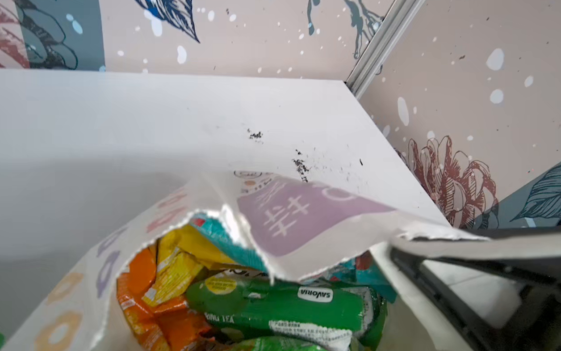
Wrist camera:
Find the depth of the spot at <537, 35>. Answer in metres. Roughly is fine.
0.50 metres.
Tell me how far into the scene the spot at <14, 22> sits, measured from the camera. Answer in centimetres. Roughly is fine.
Roughly 40 centimetres.
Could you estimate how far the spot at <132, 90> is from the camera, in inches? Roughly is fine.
19 inches, roughly.
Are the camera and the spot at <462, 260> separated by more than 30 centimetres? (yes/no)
No
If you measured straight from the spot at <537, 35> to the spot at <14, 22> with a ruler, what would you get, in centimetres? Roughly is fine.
Around 76 centimetres.
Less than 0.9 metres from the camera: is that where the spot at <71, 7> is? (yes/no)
Yes
